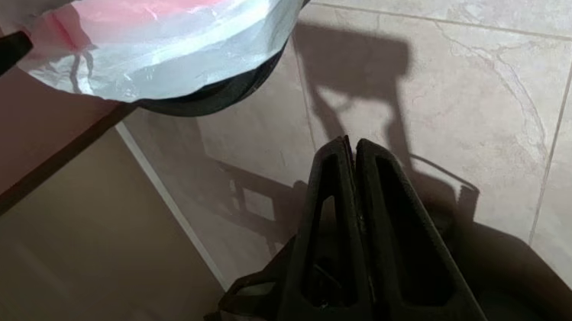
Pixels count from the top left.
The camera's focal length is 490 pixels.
A string stretched from the spot at pixel column 230, row 262 to the spot at pixel column 447, row 37 would measure 87 cm.
The camera is separated from the spot at pixel column 230, row 262 by 121 cm.
The distance between the camera and the spot at pixel column 103, row 128 comes out to 79 cm.
The spot at pixel column 567, row 52 lies at a distance from the spot at pixel column 356, row 110 of about 25 cm.
The camera sees the spot at pixel column 151, row 48 at a depth of 23 cm.
The depth of the spot at pixel column 567, row 52 is 42 cm.
Measured in 3D, the distance from the spot at pixel column 151, row 48 to the spot at pixel column 81, row 209 is 88 cm.
